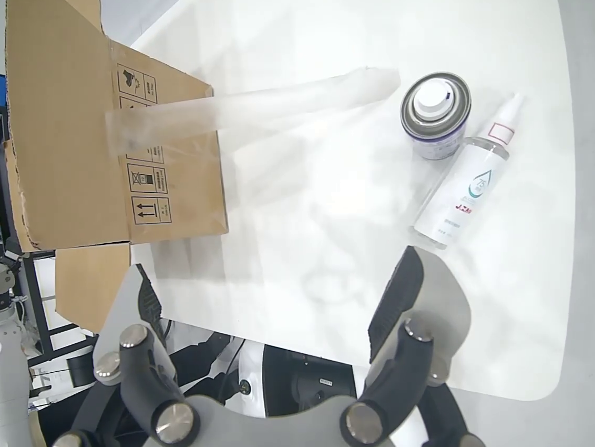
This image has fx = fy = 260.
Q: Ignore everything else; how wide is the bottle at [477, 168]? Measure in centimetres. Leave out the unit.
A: 4.0
